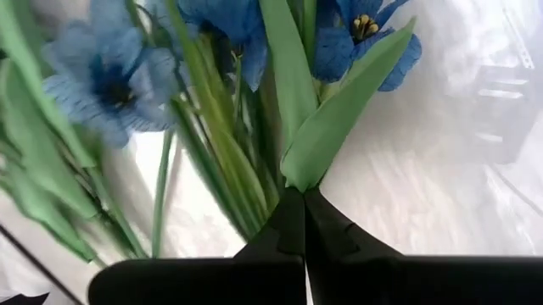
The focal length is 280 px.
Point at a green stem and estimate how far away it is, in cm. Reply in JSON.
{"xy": [155, 237], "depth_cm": 18.7}
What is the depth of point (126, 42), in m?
0.078
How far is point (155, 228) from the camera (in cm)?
18.2
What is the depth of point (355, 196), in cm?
12.8
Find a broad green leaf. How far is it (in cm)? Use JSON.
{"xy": [323, 132], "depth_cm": 9.3}
